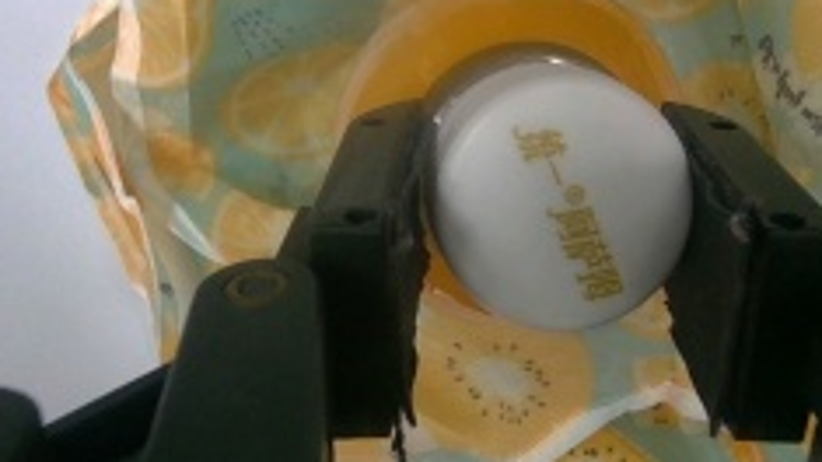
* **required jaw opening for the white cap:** 1.2 inches
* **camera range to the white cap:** 3.6 inches
